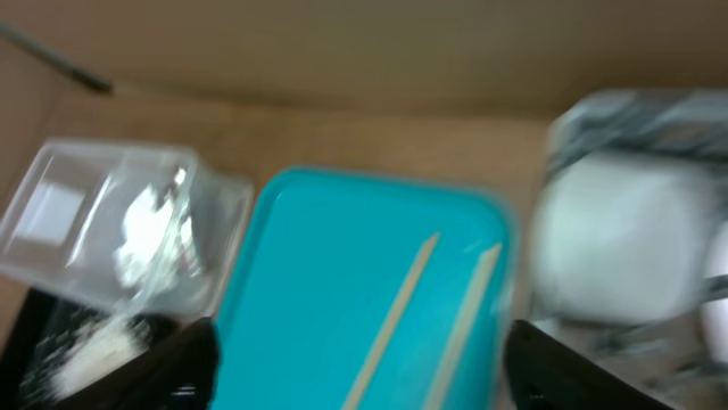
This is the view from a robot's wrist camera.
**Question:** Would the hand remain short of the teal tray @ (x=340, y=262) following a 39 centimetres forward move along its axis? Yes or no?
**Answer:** No

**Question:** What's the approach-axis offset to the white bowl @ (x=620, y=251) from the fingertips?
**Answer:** Close to 10.7 centimetres.

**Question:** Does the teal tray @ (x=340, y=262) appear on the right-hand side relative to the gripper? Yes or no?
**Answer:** No

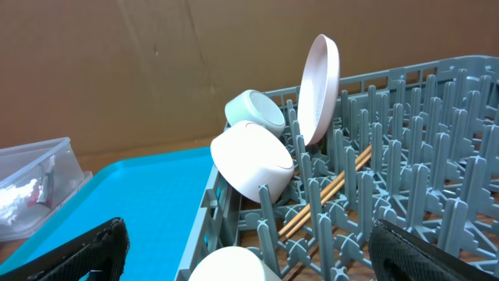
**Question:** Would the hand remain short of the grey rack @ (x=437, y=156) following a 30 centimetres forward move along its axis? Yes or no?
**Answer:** No

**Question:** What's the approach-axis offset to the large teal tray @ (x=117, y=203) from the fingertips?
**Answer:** Close to 30.0 centimetres.

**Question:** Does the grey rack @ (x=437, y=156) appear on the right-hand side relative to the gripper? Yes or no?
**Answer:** Yes

